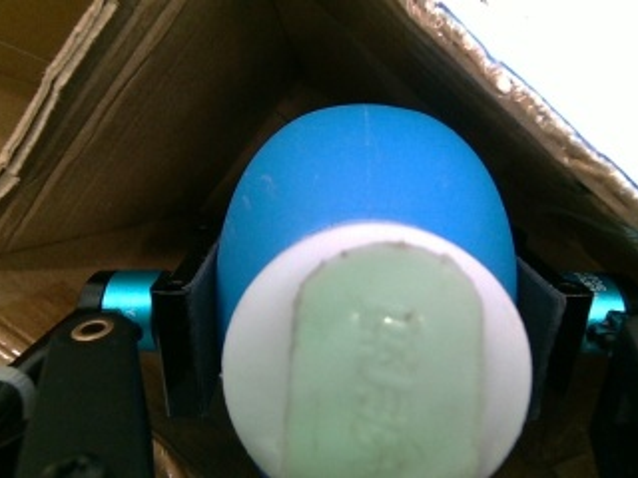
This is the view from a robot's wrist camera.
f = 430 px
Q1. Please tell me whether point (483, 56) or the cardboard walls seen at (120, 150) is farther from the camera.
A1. The cardboard walls seen at (120, 150).

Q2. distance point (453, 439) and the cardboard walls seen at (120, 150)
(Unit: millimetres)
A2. ~103 mm.

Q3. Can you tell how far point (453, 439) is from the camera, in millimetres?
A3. ~62 mm.

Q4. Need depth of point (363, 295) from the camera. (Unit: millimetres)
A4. ~62 mm.

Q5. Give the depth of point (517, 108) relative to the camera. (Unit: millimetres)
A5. ~69 mm.

